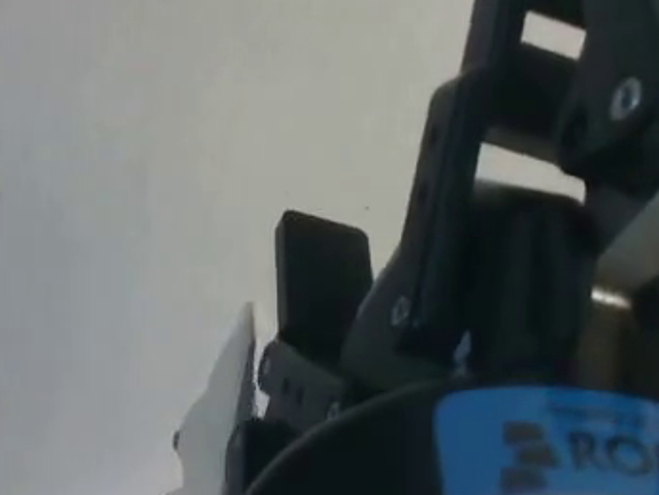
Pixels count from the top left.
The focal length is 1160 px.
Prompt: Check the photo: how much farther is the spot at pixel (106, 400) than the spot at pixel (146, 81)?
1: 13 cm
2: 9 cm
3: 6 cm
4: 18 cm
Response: 2

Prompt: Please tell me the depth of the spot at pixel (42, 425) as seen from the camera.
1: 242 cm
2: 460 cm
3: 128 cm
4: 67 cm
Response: 4

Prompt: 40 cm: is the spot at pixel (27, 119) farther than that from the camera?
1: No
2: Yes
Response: 2

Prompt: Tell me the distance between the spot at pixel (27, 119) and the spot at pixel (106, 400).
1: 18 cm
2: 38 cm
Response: 1

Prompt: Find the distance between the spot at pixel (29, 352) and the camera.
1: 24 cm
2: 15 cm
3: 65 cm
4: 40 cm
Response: 3

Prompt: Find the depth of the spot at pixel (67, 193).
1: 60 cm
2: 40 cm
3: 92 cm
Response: 1

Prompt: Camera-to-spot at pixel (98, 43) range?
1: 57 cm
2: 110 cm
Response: 1

